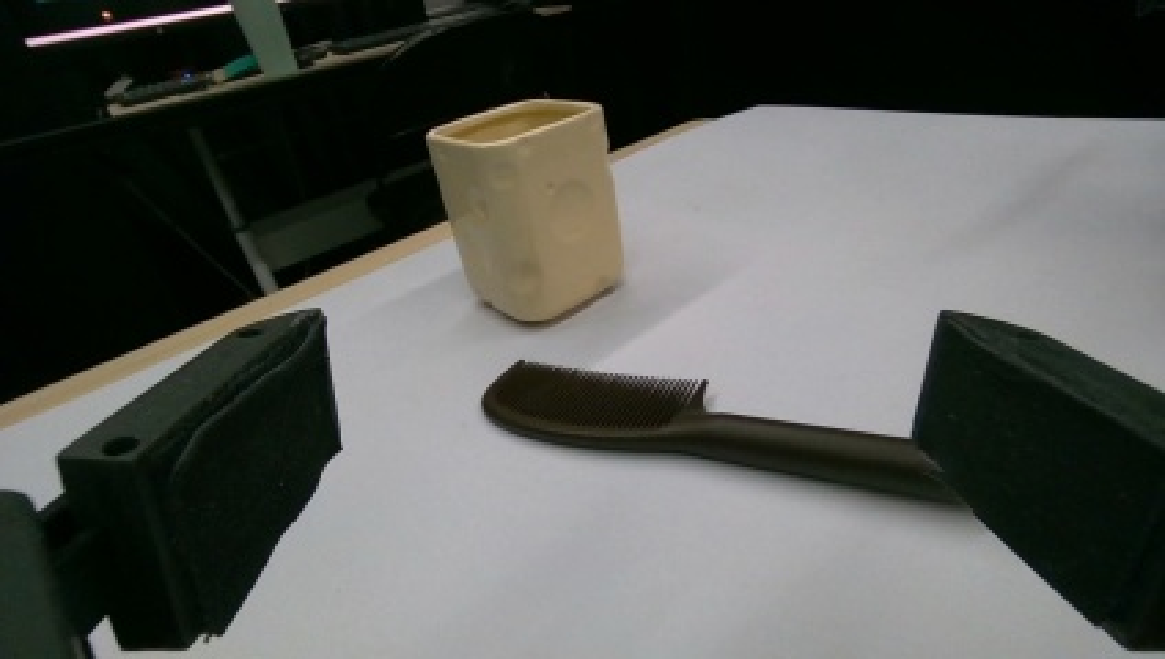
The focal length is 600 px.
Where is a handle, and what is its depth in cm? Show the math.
Pixel: (842, 457)
Edges: (809, 477), (818, 426)
Size in the image = sqrt((818 - 809)^2 + (477 - 426)^2) = 52 px
Real size: about 1.9 cm
Depth = focal length * real size / size in the image = 600 * 1.9 / 52 = 21.9 cm
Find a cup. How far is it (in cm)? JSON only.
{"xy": [520, 155], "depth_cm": 29.6}
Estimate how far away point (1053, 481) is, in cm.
6.9
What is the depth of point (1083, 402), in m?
0.066
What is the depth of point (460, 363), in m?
0.331
